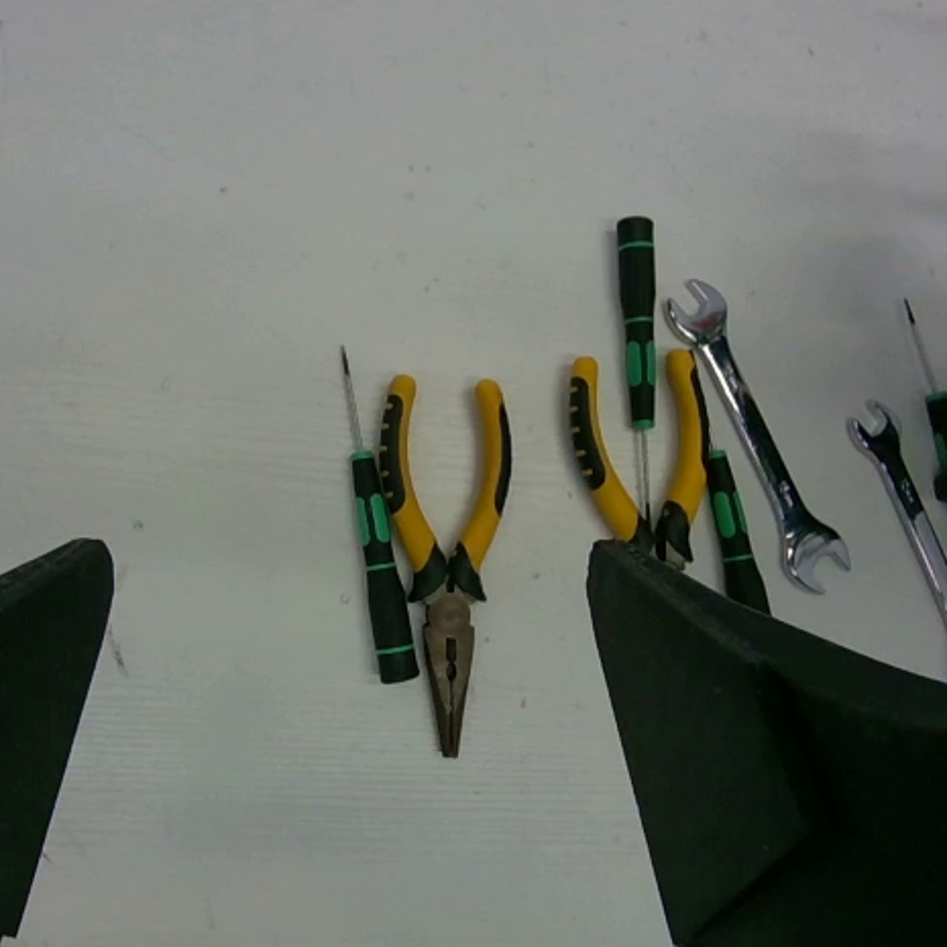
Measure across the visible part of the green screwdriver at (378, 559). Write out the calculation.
Real size ≈ 14.3 cm
Opposite edges: (342, 347), (400, 680)
Apparent size = √((400 - 342)² + (680 - 347)²) = 338 px
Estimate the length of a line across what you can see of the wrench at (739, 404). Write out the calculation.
Real size ≈ 12.6 cm
Opposite edges: (695, 314), (817, 560)
Apparent size = √((817 - 695)² + (560 - 314)²) = 275 px
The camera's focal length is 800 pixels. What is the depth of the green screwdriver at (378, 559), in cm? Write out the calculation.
Distance from the camera = focal length × real size / apparent size = 800 × 14.3 / 338 = 33.8 cm
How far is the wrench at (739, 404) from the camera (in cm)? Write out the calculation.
Distance from the camera = focal length × real size / apparent size = 800 × 12.6 / 275 = 36.7 cm
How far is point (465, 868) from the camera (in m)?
0.328
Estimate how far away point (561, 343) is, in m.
0.362
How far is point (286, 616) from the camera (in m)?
0.332
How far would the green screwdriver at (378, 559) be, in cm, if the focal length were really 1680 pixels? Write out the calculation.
Distance from the camera = focal length × real size / apparent size = 1680 × 14.3 / 338 = 71.1 cm
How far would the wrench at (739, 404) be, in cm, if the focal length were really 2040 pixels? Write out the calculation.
Distance from the camera = focal length × real size / apparent size = 2040 × 12.6 / 275 = 93.5 cm
